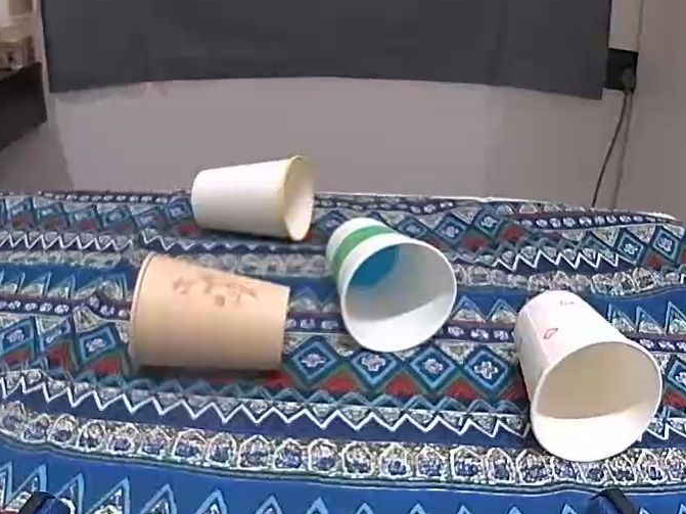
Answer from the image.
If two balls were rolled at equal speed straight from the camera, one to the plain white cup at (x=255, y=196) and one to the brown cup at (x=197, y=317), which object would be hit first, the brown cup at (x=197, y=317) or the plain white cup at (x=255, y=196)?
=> The brown cup
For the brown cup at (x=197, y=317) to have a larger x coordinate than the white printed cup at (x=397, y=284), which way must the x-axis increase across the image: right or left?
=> Left
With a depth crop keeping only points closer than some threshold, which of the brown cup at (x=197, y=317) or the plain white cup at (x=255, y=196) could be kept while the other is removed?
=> The brown cup
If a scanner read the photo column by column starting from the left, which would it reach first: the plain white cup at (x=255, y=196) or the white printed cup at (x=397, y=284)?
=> The plain white cup
